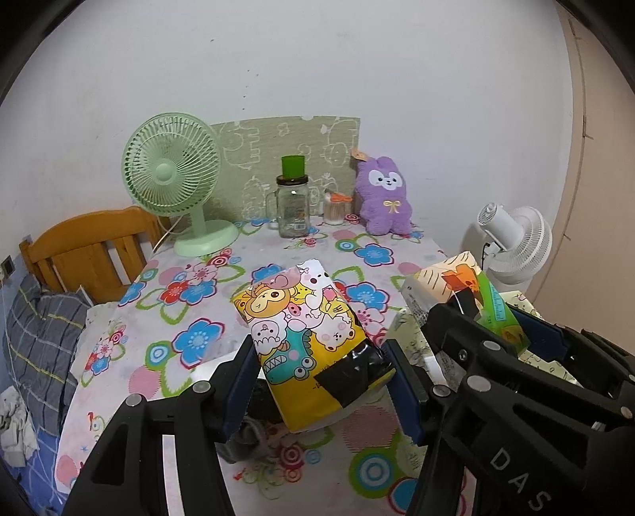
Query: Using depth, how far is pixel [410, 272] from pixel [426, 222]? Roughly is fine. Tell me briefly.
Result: Looks like 387mm.
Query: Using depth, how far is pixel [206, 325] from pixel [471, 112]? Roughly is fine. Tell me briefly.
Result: Looks like 899mm.
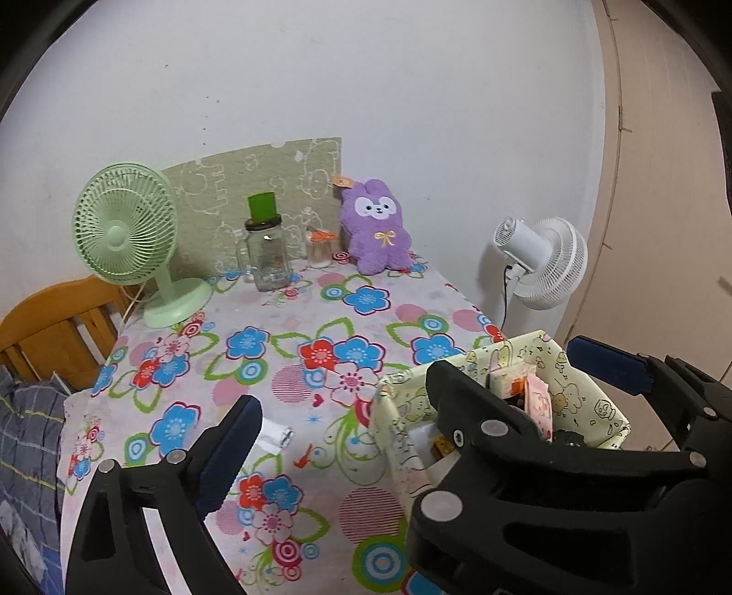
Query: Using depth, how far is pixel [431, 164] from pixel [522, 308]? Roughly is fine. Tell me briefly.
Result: Looks like 754mm.
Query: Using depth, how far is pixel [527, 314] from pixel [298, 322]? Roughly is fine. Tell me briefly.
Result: Looks like 1051mm.
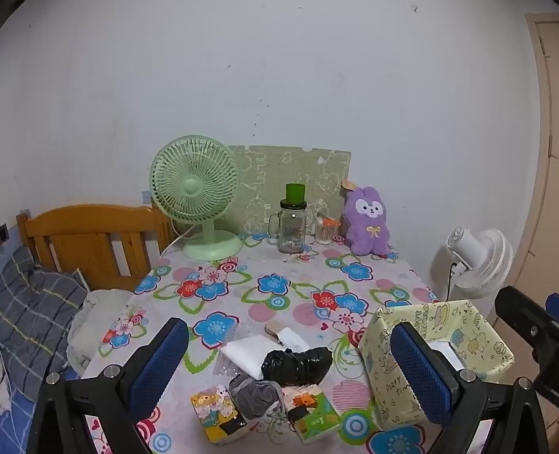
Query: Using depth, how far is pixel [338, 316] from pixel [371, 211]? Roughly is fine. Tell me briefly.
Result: Looks like 367mm.
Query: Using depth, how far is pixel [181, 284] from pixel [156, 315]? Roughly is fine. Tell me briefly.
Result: Looks like 115mm.
